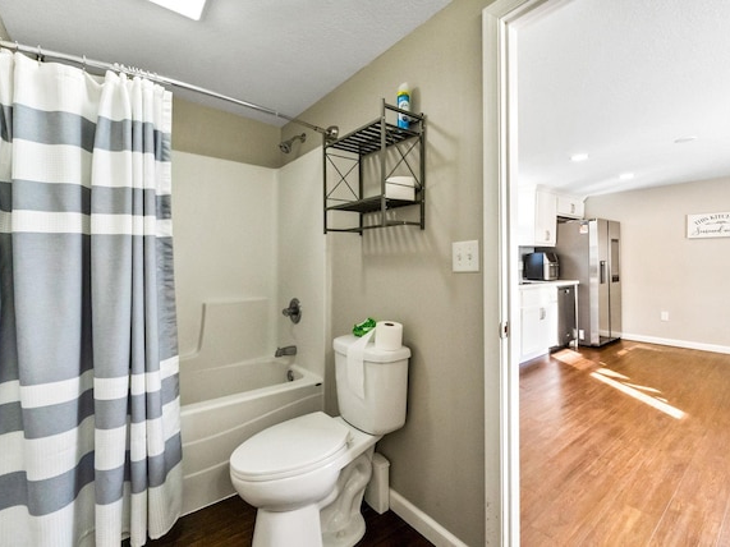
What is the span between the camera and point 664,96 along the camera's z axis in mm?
2086

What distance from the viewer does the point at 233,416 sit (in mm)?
1606

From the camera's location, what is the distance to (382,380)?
1.38 m

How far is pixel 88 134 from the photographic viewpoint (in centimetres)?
125

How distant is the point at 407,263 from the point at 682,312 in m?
4.97

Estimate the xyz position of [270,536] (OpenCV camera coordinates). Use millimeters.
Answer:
(-334, 925, 1159)

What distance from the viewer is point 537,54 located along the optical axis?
1.69 metres

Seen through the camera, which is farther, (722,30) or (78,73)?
(722,30)

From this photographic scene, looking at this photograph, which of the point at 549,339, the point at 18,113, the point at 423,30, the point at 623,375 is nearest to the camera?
the point at 18,113

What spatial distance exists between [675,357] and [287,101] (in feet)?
16.4

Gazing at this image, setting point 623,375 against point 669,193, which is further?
point 669,193

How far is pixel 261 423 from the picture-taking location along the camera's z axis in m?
1.69

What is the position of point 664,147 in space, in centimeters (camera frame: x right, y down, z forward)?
(273, -115, 302)

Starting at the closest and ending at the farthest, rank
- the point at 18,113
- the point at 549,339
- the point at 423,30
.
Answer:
the point at 18,113, the point at 423,30, the point at 549,339

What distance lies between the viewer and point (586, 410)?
2546 mm

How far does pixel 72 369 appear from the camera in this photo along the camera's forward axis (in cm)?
115

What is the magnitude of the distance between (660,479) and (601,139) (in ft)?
8.25

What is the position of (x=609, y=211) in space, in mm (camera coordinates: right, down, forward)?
(3663, -930, 4964)

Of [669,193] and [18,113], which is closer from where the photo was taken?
[18,113]

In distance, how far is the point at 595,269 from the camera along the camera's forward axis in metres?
4.34

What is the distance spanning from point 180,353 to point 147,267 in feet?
3.47

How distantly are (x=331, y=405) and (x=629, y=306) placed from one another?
16.4 ft

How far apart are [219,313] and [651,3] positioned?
2.71m
